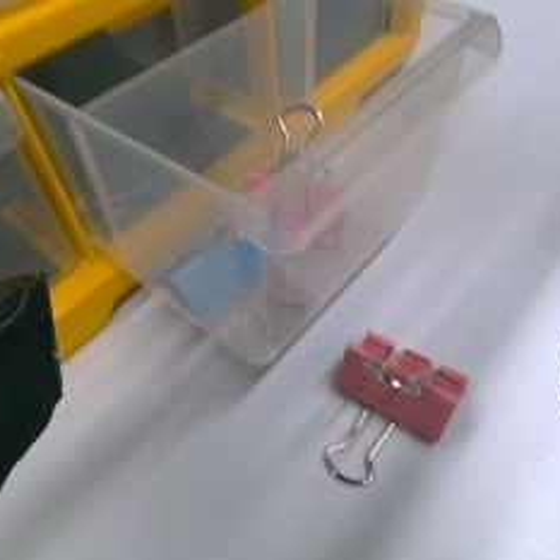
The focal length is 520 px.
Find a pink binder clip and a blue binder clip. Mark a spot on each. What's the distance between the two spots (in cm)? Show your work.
Pink binder clip: pixel (390, 378), depth: about 18.0 cm
Blue binder clip: pixel (207, 275), depth: about 15.8 cm
Difference in the image plane: about 7.0 cm
Depth difference = 18.0 - 15.8 = 2.2 cm
Total distance = sqrt(difference in the image plane^2 + depth difference^2) = sqrt(7.0^2 + 2.2^2) = 7.3 cm
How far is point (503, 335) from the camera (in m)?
0.207
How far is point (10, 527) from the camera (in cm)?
17.0
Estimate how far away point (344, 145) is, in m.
0.128
